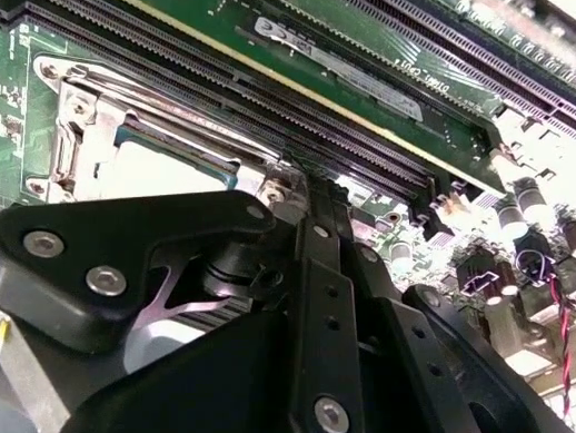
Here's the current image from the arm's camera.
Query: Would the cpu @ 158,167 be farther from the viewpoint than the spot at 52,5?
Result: yes
